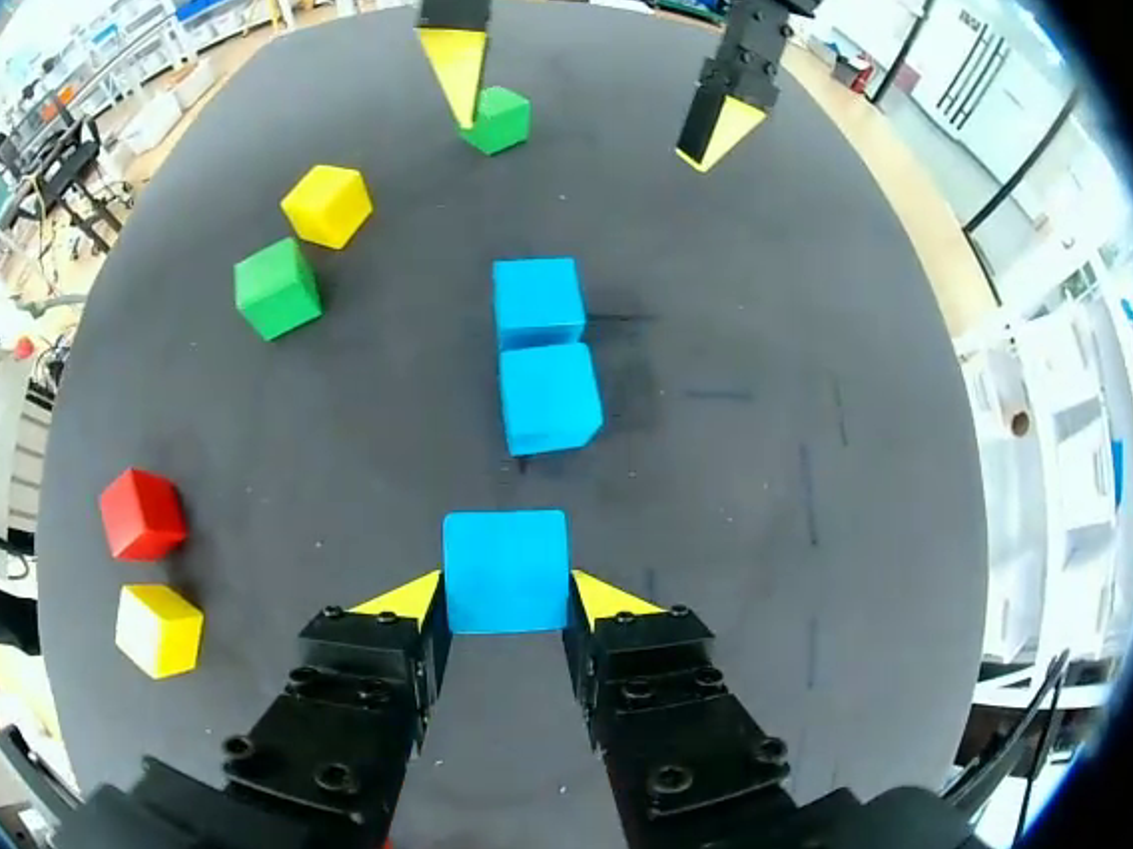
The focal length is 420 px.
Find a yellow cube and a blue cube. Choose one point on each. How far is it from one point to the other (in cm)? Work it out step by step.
Yellow cube: pixel (330, 204), depth ~ 16.4 cm
Blue cube: pixel (505, 559), depth ~ 9.4 cm
Difference across the image ~ 16.0 cm
Depth difference = 16.4 - 9.4 = 7.0 cm
Total distance = sqrt(difference across the image**2 + depth difference**2) = sqrt(16.0**2 + 7.0**2) = 17.5 cm
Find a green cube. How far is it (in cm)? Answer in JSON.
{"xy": [276, 289], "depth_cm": 14.8}
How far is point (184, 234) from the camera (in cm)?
19.5
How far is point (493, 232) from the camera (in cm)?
19.2
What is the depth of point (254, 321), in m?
0.16
